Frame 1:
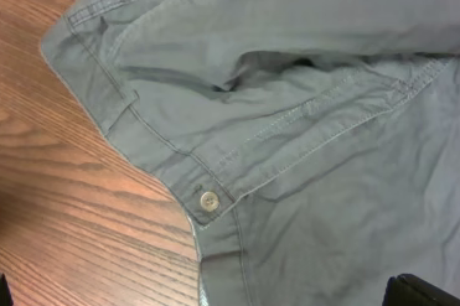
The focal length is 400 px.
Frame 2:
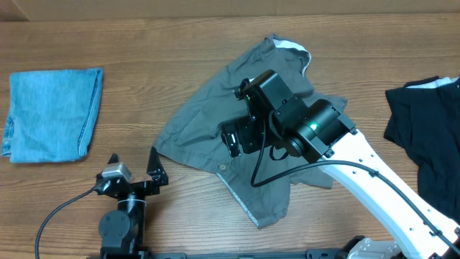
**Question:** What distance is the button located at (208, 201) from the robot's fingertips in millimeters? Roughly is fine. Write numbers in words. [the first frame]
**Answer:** two hundred twenty-four millimetres

